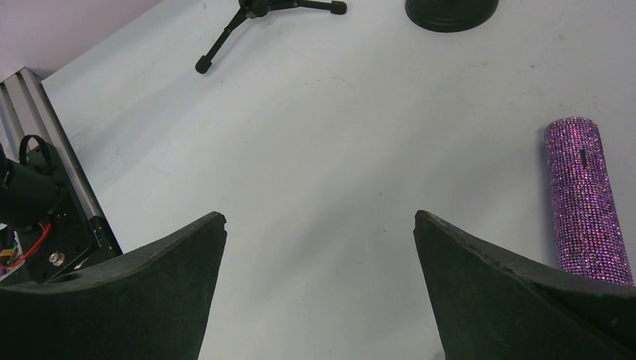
Q: tcp to the purple glittery microphone at pixel (588,236) along the approach axis, how far
(A) 31 mm
(B) 59 mm
A: (A)
Q: Determine if the end effector, advanced 600 mm along its pointing direction, would still be short of the black round-base stand at pixel (442,15).
(A) No
(B) Yes
A: (A)
Q: Left/right offset of the purple glittery microphone at pixel (588,236) with respect to the end effector?
(A) left 189 mm
(B) right 189 mm
A: (B)
Q: so is the black round-base stand at pixel (442,15) left of the tool tip or what
(A) No
(B) Yes
A: (A)
